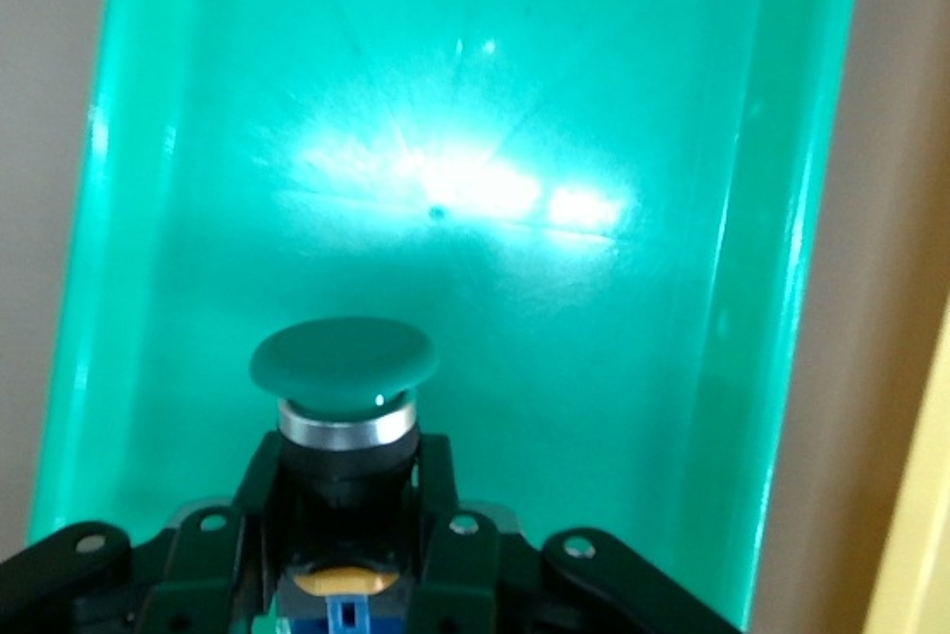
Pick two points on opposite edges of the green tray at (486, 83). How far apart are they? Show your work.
True span ≈ 25.3 cm
Opposite edges: (90, 125), (811, 228)
Span in pixels = √((811 - 90)² + (228 - 125)²) = 728 px
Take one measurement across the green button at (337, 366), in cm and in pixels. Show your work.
True span ≈ 4.0 cm
Opposite edges: (252, 366), (436, 366)
Span in pixels = 436 - 252 = 184 px
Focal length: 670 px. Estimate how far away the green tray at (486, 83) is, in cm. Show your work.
Distance from the camera = focal length · true span / span in pixels = 670 · 25.3 / 728 = 23.3 cm
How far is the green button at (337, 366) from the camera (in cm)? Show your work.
Distance from the camera = focal length · true span / span in pixels = 670 · 4.0 / 184 = 14.6 cm
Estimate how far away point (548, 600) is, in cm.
10.5
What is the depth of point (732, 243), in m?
0.246
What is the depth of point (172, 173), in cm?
25.7
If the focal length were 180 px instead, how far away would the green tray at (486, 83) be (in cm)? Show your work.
Distance from the camera = focal length · true span / span in pixels = 180 · 25.3 / 728 = 6.3 cm
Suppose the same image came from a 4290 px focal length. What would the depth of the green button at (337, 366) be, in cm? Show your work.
Distance from the camera = focal length · true span / span in pixels = 4290 · 4.0 / 184 = 93.3 cm
